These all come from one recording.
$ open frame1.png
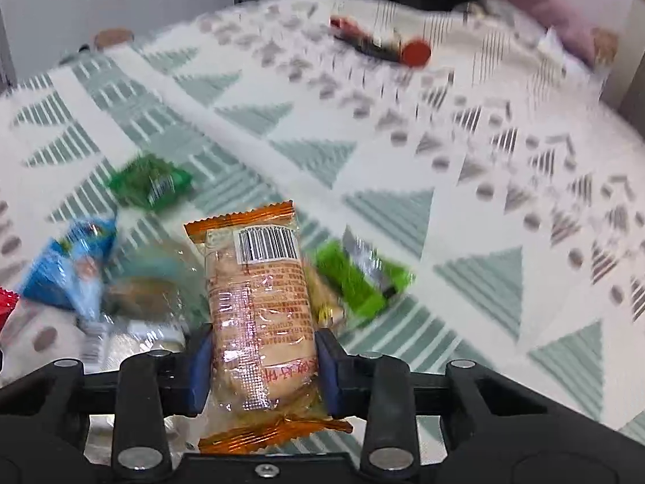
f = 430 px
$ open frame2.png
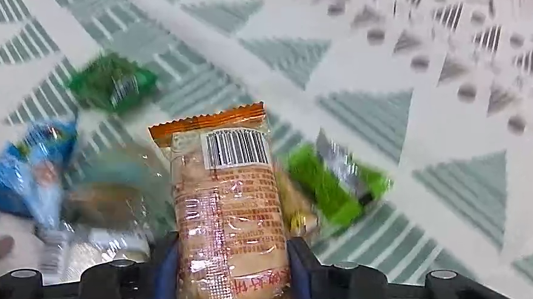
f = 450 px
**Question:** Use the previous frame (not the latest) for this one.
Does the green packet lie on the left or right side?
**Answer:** Left

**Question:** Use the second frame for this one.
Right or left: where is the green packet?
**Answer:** Left

